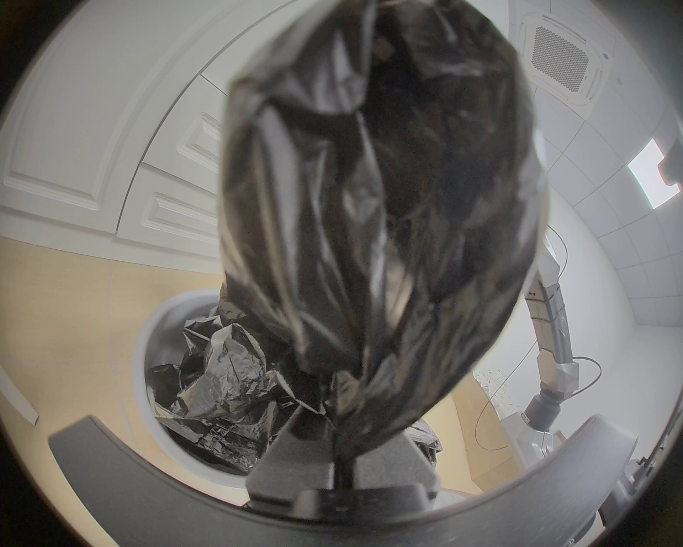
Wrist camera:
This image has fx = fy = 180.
- Euclidean point 178,193–point 216,136 (m): 0.146
- camera range to point 178,193 (m): 0.294
- point 185,302 camera range (m): 0.163
- point 216,136 z-depth (m): 0.262
